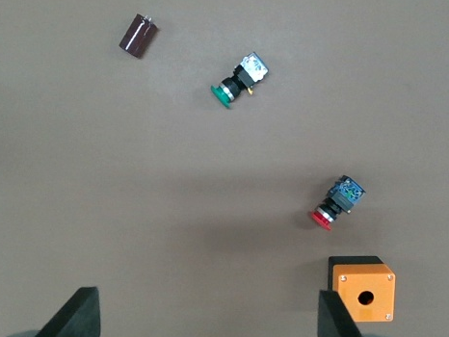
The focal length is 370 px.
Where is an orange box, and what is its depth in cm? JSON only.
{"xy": [363, 280], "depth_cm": 50.4}
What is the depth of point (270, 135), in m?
0.539
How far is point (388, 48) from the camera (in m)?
0.518
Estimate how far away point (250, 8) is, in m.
0.514
